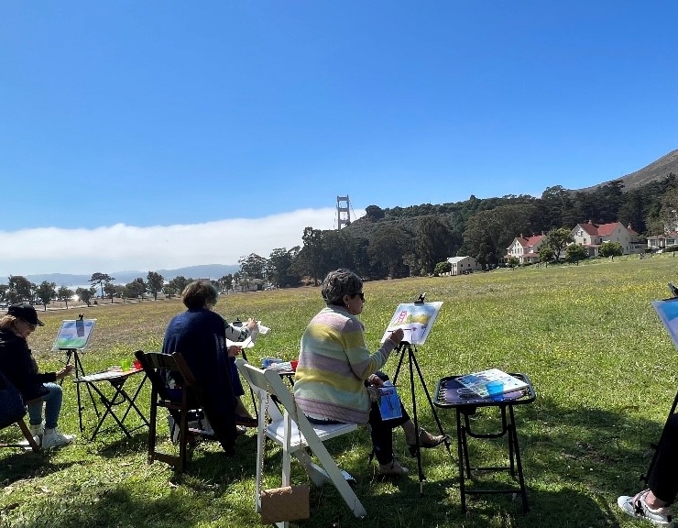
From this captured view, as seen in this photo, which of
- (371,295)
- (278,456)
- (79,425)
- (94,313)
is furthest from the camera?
(94,313)

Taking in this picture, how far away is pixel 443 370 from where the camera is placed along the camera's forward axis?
28.3 ft

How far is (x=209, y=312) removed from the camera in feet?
16.2

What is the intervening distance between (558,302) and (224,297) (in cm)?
5977

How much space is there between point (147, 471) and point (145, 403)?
3.26 metres

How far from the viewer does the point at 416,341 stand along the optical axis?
13.9 ft

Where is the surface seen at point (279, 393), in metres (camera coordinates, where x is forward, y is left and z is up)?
(3.21, 0.39, -0.86)

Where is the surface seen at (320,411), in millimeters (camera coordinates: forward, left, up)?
(3717, 145, -1136)

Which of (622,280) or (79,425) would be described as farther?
(622,280)

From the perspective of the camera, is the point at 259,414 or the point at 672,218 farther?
the point at 672,218

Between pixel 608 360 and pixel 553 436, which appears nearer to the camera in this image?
pixel 553 436

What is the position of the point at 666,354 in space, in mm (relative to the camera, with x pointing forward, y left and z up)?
(8352, -5686, -1566)

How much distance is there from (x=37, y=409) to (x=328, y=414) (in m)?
4.17

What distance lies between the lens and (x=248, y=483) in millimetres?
4320

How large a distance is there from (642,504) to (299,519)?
236 centimetres

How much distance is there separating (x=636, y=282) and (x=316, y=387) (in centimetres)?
2422

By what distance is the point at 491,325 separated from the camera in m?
13.4

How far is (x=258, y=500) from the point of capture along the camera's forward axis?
3764mm

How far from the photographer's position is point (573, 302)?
17.3m

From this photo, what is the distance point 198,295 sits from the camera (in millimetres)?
5086

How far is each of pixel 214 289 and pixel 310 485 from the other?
7.46 ft

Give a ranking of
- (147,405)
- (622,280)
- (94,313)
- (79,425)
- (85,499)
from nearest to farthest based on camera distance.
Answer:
(85,499)
(79,425)
(147,405)
(622,280)
(94,313)

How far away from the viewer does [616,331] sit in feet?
36.0
